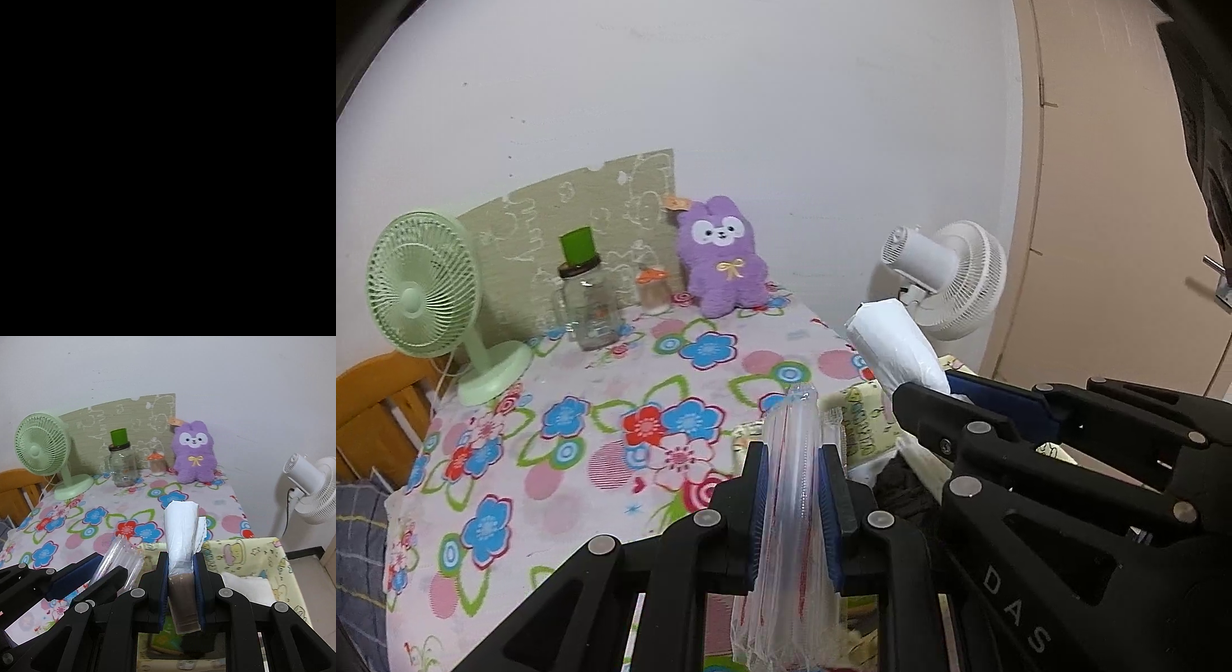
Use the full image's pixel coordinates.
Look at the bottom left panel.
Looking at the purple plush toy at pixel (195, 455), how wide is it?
5.1 inches.
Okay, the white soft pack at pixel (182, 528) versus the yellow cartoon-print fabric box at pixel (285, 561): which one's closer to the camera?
The white soft pack.
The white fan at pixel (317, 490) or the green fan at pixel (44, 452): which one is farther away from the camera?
The white fan.
